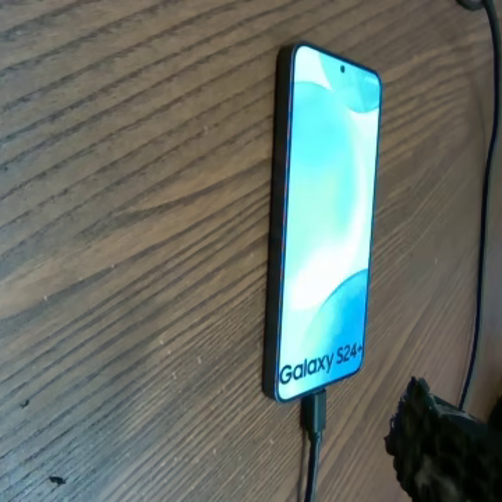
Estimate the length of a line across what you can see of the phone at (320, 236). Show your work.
Physical size ~ 15.7 cm
Edges: (312, 391), (330, 53)
Size in the image = sqrt((330 - 312)**2 + (391 - 53)**2) = 338 px
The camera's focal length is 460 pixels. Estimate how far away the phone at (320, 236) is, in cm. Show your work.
Distance = focal length * physical size / size in the image = 460 * 15.7 / 338 = 21.4 cm
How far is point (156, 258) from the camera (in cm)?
15.9
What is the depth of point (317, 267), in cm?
21.0
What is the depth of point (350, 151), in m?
0.218
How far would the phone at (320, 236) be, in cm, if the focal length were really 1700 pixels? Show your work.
Distance = focal length * physical size / size in the image = 1700 * 15.7 / 338 = 79.0 cm
